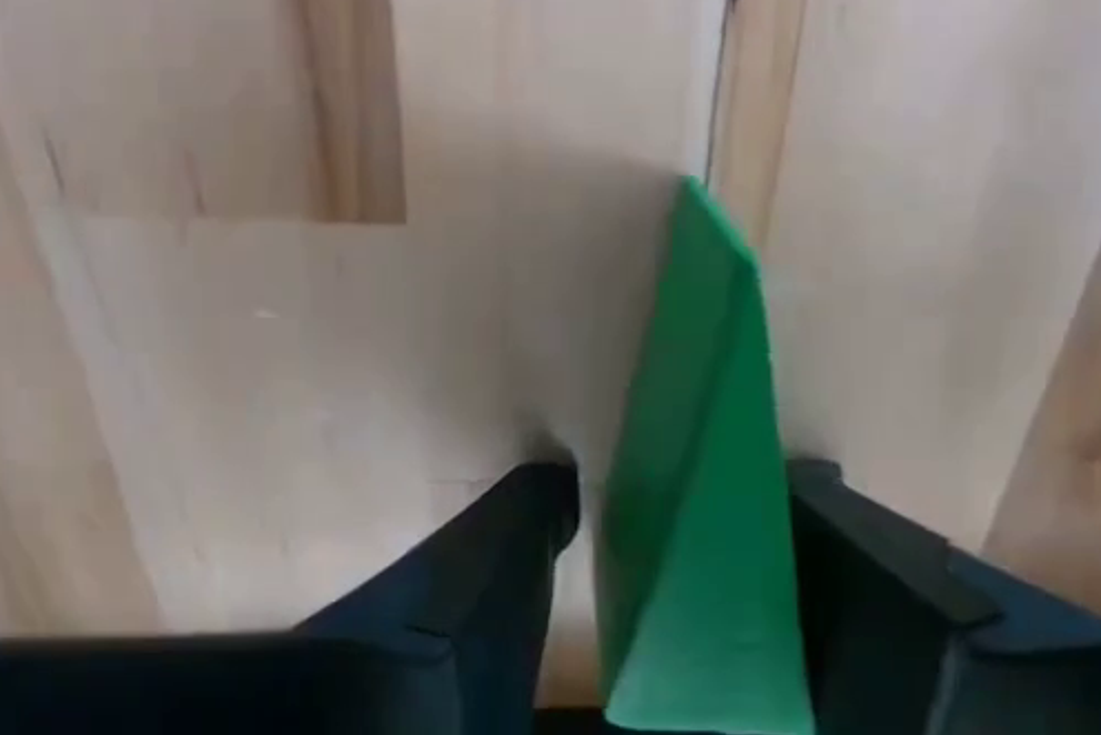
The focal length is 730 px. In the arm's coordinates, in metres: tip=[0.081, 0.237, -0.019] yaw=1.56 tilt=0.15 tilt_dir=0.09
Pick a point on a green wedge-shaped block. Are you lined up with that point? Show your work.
Green wedge-shaped block: pixel (700, 474)
Where the gripper would land: (668, 486)
Error right in the picture: about 0.001 m
Error up in the picture: about 0.019 m
Picture right, in the arm's axes = (cos(yaw), sin(yaw)) = (cos(1.56), sin(1.56)) = (0.011, 1.000)
Picture up, in the arm's axes = (-sin(yaw), cos(yaw)) = (-1.000, 0.011)
Move = error right * picture right + error up * picture up = 0.001 * (0.011, 1.000) + 0.019 * (-1.000, 0.011) = (-0.019, 0.001) m
New position = tip + move = (0.081, 0.237) + (-0.019, 0.001) = (0.062, 0.238) m
Distance to move = sqrt((-0.019)^2 + 0.001^2) = 0.019 m
Lined up (within 0.02 m)? 0.019 < 0.02, so yes
